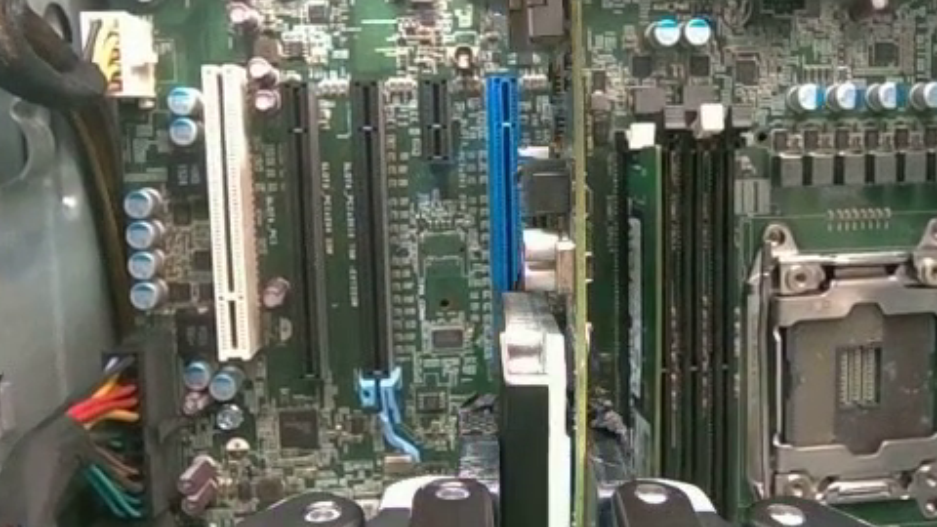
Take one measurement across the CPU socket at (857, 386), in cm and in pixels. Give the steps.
Physical size ≈ 8.4 cm
Endpoints: (856, 255), (858, 503)
Apparent size = sqrt((858 - 856)^2 + (503 - 255)^2) = 248 px
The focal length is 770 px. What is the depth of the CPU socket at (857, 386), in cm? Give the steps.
Distance = focal length * physical size / apparent size = 770 * 8.4 / 248 = 26.1 cm
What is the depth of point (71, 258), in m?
0.213
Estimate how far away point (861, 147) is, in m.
0.247
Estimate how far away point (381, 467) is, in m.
0.244
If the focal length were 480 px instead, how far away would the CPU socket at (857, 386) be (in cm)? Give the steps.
Distance = focal length * physical size / apparent size = 480 * 8.4 / 248 = 16.3 cm
